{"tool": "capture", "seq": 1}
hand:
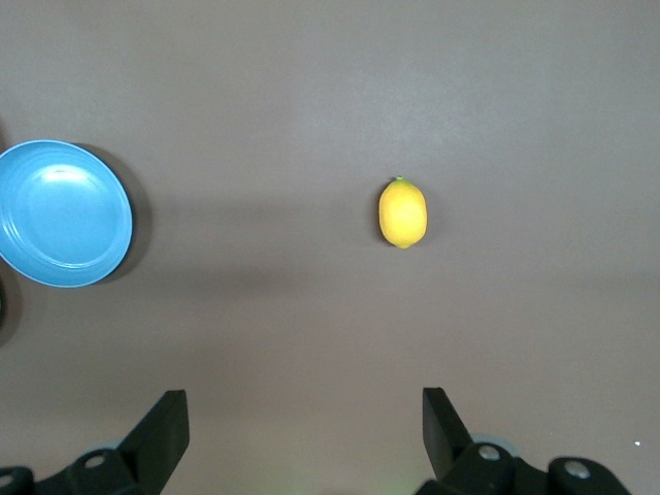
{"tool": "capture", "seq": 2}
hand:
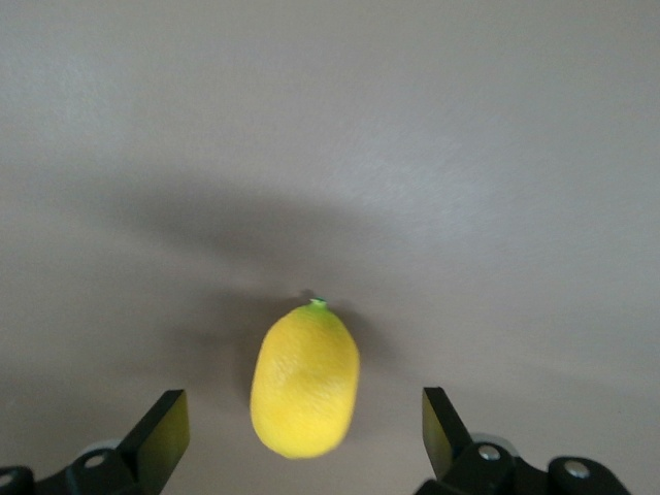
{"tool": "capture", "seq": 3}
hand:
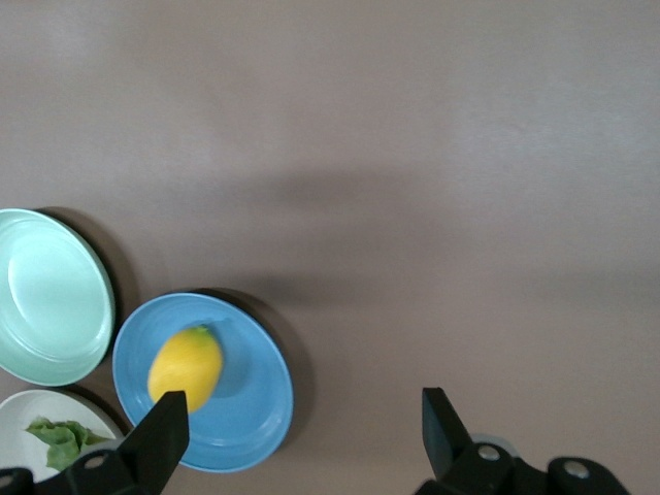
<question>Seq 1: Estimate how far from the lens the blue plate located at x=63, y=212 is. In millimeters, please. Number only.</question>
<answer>539</answer>
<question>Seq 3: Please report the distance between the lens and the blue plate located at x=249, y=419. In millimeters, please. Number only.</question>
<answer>414</answer>
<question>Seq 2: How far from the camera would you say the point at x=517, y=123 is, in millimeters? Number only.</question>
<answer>237</answer>
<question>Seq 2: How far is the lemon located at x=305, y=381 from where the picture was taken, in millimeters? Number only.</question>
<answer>211</answer>
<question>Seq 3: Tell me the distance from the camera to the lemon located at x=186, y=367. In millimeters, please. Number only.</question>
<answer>362</answer>
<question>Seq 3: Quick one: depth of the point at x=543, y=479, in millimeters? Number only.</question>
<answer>101</answer>
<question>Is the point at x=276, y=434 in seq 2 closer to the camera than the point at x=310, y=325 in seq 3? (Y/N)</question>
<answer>Y</answer>
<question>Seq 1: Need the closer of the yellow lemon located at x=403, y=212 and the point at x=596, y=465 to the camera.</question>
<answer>point at x=596, y=465</answer>
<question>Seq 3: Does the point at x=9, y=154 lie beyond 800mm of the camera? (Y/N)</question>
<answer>N</answer>
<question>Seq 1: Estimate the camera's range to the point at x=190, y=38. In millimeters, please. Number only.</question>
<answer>500</answer>
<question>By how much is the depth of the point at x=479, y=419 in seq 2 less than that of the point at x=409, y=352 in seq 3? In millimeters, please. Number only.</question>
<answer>114</answer>
